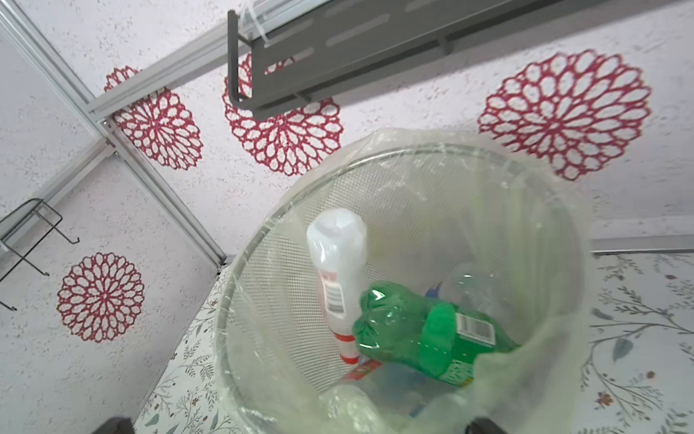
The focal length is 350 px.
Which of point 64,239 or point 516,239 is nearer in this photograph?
point 516,239

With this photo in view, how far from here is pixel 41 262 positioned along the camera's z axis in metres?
0.54

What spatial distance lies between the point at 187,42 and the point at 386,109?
310mm

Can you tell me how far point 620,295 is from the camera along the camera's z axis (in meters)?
0.46

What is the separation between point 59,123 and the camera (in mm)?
592

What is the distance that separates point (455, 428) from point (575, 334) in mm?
76

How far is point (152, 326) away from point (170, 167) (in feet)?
1.11

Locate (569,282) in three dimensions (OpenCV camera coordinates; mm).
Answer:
(114, 33, 195)

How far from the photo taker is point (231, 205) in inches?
29.23

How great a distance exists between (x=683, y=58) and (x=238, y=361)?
1.635 feet

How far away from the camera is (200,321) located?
0.72 m

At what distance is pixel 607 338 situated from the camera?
0.43 m

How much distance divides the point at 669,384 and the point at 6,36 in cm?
101.9

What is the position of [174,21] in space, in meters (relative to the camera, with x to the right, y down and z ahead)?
(-0.252, -0.264, 0.488)

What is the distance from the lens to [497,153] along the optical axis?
0.28 m

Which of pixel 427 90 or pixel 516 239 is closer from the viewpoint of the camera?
pixel 516 239

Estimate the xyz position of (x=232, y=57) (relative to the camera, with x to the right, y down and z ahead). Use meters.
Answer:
(-0.139, -0.178, 0.410)

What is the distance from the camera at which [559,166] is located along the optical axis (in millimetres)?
502

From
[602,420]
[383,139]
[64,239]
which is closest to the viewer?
[383,139]

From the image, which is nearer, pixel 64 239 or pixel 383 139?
pixel 383 139

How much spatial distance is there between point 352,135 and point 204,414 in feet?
1.65

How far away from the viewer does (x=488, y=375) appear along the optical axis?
171mm

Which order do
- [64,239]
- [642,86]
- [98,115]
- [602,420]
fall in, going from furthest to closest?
[98,115]
[64,239]
[642,86]
[602,420]
